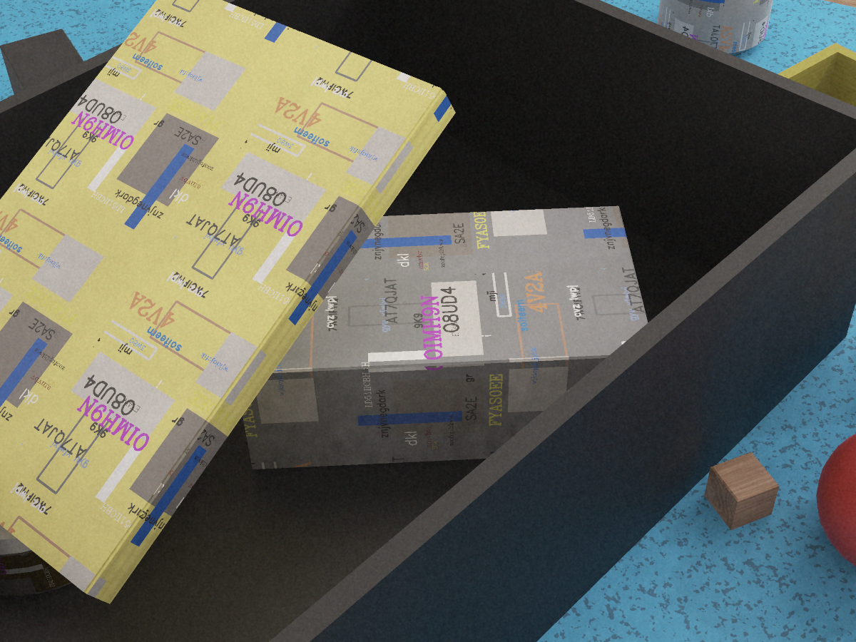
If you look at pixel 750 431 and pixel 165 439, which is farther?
pixel 750 431

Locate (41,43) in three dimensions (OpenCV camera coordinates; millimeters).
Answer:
(-214, -153, 680)

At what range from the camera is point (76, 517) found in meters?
0.43

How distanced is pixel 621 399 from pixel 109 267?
20.2cm

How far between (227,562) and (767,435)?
0.24m

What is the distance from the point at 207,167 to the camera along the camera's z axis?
0.48 metres

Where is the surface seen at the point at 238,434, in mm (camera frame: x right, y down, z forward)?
(-85, 50, 550)

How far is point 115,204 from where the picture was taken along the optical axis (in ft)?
1.60

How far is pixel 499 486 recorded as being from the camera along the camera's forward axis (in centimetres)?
38.1

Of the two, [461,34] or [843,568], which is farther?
[461,34]

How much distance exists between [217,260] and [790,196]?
265mm

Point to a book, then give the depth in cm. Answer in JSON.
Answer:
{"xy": [179, 263], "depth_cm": 46.3}

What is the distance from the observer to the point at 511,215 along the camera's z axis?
22.14 inches

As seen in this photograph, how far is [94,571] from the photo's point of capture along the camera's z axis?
1.370ft

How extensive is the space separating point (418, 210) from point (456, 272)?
13.6 cm

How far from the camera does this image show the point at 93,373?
45.4 cm

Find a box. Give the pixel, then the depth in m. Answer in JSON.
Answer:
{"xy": [449, 337], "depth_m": 0.505}

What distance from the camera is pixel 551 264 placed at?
53.7 cm
